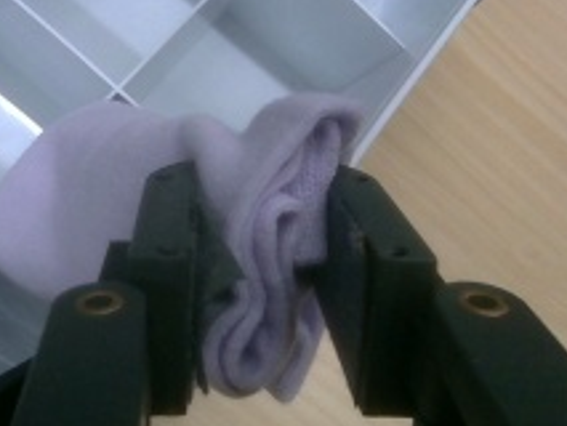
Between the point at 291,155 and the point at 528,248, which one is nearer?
the point at 291,155

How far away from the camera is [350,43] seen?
21.2cm

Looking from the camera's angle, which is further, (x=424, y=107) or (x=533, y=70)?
(x=533, y=70)

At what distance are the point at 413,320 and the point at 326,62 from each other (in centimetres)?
16.4

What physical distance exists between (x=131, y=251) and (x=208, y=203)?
2.2 centimetres

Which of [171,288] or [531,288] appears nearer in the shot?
[171,288]

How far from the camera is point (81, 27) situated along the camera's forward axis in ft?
0.688

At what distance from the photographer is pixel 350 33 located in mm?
208

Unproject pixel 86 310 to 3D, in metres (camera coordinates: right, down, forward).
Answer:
(-0.023, 0.011, 0.067)

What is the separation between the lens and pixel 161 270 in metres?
0.072

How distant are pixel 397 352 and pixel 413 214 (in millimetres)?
184

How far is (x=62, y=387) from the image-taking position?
55mm

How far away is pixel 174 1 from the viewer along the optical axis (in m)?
0.226

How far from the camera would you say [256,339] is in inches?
3.59

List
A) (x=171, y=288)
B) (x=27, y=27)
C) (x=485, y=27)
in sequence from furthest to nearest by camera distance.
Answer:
(x=485, y=27)
(x=27, y=27)
(x=171, y=288)

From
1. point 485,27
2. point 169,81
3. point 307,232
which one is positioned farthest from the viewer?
point 485,27

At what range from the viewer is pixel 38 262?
0.367ft

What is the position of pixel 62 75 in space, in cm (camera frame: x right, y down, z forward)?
(-7.1, -4.4, 17.5)

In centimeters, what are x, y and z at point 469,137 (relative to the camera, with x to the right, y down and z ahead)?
(8.3, -3.5, 27.6)

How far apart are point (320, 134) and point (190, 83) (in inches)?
5.52

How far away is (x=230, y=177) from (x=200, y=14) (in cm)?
11.2

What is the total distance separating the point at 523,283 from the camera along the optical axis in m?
0.276
